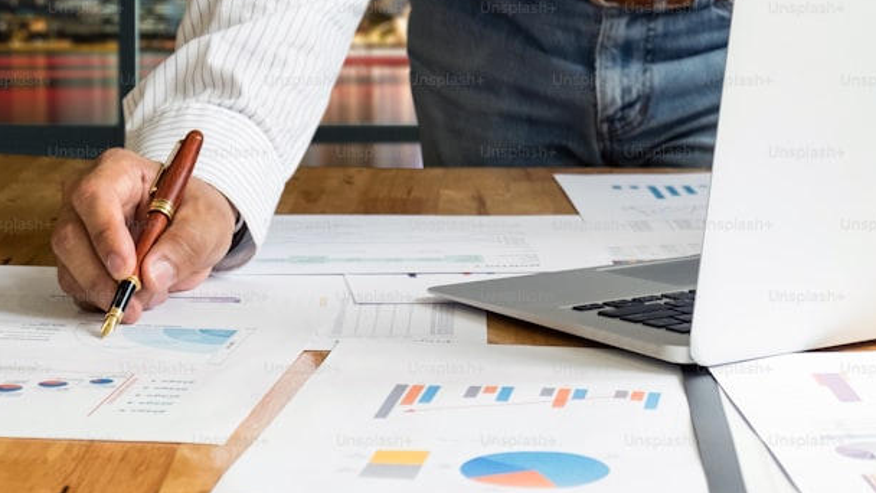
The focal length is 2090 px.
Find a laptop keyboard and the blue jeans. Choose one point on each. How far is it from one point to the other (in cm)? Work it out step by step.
Laptop keyboard: at (649, 310), depth ~ 123.8 cm
Blue jeans: at (558, 68), depth ~ 184.1 cm
Difference across the image ~ 14.7 cm
Depth difference = 184.1 - 123.8 = 60.3 cm
Straight-line distance = sqrt(difference across the image**2 + depth difference**2) = sqrt(14.7**2 + 60.3**2) = 62.1 cm
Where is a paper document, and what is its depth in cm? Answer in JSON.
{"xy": [421, 244], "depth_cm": 147.1}
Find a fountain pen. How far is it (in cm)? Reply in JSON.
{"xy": [156, 219], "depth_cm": 129.2}
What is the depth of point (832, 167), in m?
1.158
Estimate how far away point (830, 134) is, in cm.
115.0
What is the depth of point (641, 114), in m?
1.837
